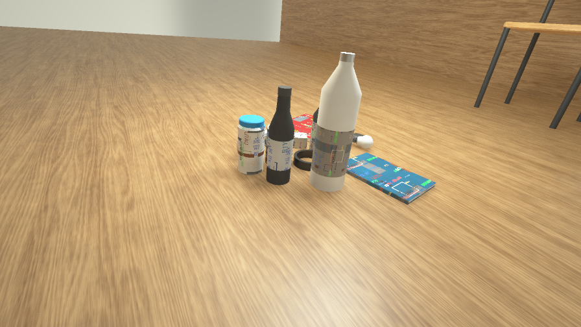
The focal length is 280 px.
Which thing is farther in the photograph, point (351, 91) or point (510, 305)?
point (351, 91)

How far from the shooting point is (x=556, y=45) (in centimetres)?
208.0

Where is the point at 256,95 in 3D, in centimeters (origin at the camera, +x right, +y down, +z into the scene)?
(-17.9, -36.1, 148.0)

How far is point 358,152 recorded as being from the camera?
910 millimetres

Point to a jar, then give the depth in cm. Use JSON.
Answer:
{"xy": [251, 144], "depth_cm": 67.3}

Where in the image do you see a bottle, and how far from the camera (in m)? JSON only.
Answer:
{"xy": [281, 140], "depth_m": 0.634}

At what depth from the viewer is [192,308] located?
0.381m

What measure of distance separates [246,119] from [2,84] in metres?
1.335

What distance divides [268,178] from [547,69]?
2600 mm

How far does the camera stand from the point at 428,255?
0.514 meters

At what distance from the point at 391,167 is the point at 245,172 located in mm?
420

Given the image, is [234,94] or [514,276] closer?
[514,276]

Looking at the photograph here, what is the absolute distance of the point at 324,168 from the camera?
0.656 metres

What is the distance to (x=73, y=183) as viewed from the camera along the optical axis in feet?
2.022

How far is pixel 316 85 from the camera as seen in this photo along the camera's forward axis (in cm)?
186.2

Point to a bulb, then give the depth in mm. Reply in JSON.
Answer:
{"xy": [363, 141], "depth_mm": 923}

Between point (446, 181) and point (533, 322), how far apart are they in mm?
426

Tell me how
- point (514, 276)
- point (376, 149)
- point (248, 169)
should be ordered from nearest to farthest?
point (514, 276) → point (248, 169) → point (376, 149)

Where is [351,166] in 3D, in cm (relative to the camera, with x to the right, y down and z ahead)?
(17.3, 0.8, 79.1)

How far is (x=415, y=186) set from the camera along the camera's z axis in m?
0.719
